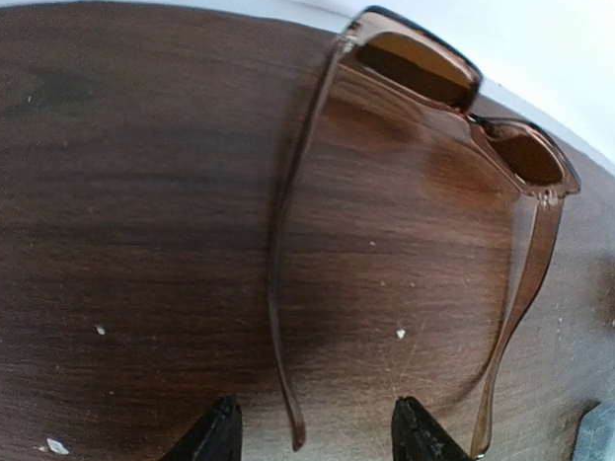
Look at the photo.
Question: Work out how far the surface at column 55, row 157 is from the camera's viewpoint.
Answer: About 90mm.

Question: how far between the surface at column 511, row 132 and the surface at column 311, row 372
Answer: Around 136mm.

Question: which is deeper the surface at column 311, row 372 or the surface at column 516, row 400
Answer: The surface at column 516, row 400, I'd say.

Question: the camera and the surface at column 105, row 119 less than 210mm apart?
Answer: yes

Question: Verify: the surface at column 511, row 132 has smaller depth from the camera than the surface at column 466, row 69.
Answer: no

Question: Work out how far the surface at column 249, row 192 is from the camera's viewpoint.
Answer: 113mm from the camera.

Question: Give an estimate of the distance between the surface at column 466, row 69 and the surface at column 249, row 192.
Answer: Approximately 96mm.

Question: What distance separates the surface at column 55, row 157 from the surface at column 105, row 119?
Answer: My estimate is 22mm.

